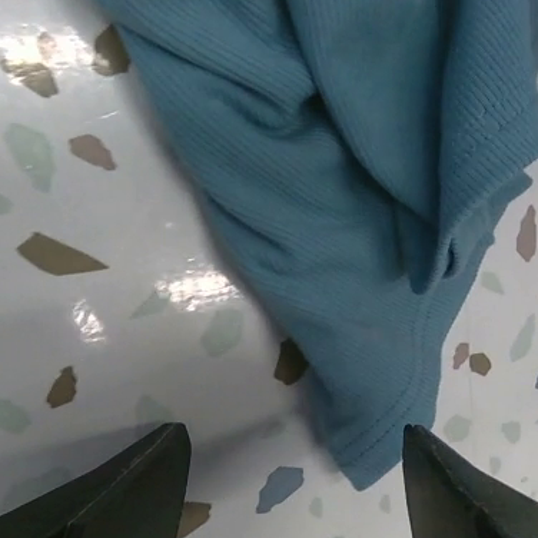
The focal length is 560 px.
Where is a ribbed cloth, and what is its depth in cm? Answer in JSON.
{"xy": [358, 135], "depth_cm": 13.9}
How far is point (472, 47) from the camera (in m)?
0.13
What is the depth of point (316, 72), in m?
0.13
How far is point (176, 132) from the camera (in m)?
0.12
